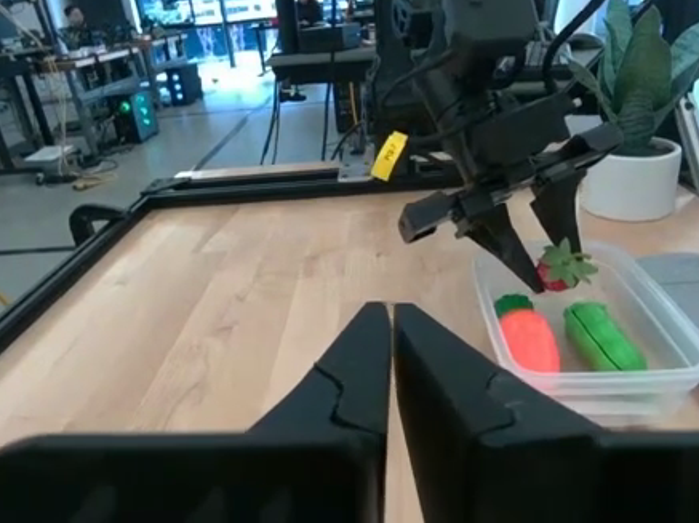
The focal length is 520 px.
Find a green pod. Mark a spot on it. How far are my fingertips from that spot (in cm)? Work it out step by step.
Where the fingertips would meet: at (394, 330), depth ~ 11.0 cm
Green pod: at (607, 349), depth ~ 34.2 cm
Forward = object depth - fingertip depth = 34.2 - 11.0 = 23.2 cm
Right of the fingertips ~ 16.3 cm
Down from the fingertips ~ 5.3 cm
Total distance = sqrt(forward**2 + right**2 + down**2) = sqrt(23.2**2 + 16.3**2 + 5.3**2) = 28.8 cm
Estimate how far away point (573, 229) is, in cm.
38.8
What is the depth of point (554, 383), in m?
0.288
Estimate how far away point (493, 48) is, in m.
0.334
